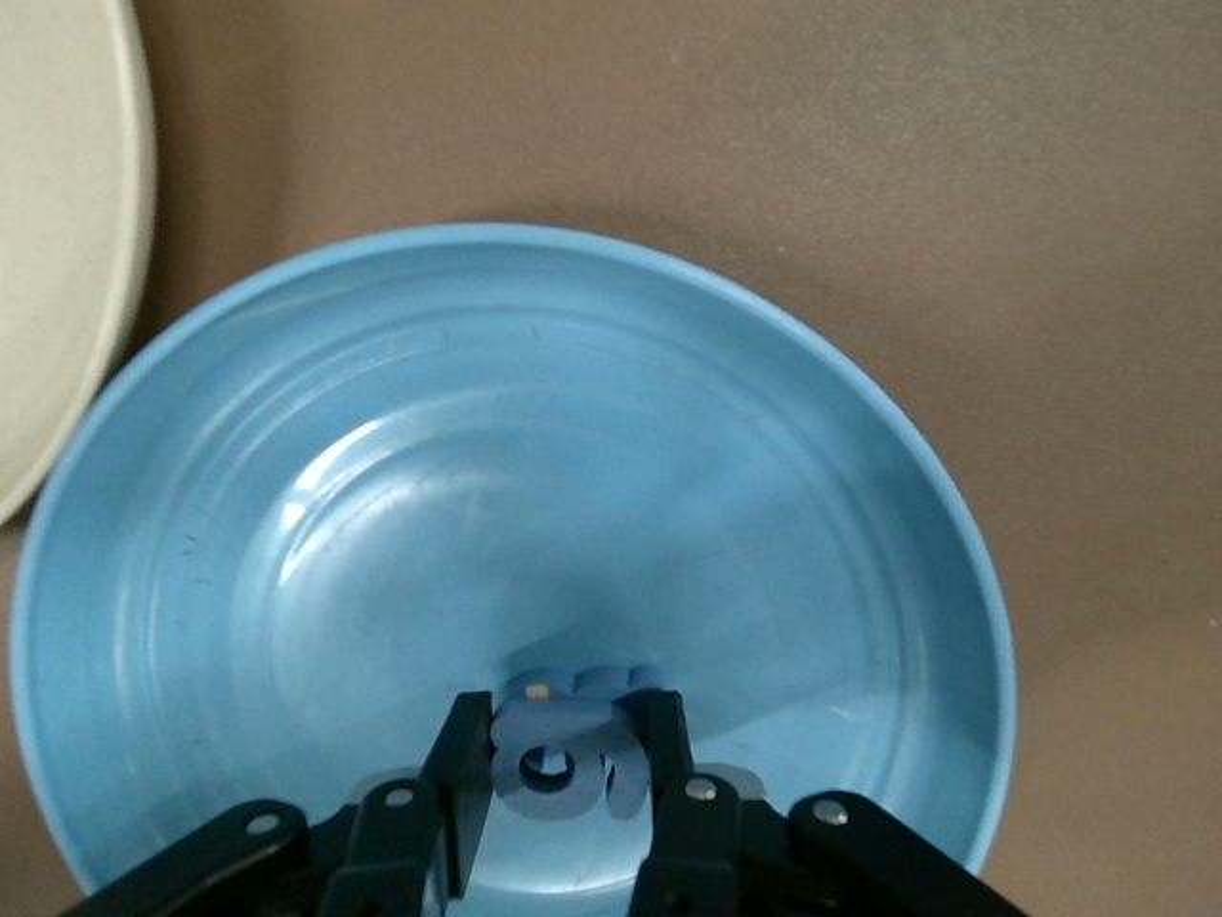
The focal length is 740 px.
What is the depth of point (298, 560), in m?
0.17
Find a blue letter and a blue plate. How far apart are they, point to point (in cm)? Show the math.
Blue letter: pixel (560, 747), depth ≈ 14.3 cm
Blue plate: pixel (380, 499), depth ≈ 16.1 cm
Offset in the image plane ≈ 6.2 cm
Depth offset = 16.1 - 14.3 = 1.8 cm
Distance = √(offset in the image plane² + depth offset²) = √(6.2² + 1.8²) = 6.5 cm
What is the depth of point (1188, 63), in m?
0.14
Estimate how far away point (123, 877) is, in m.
0.10
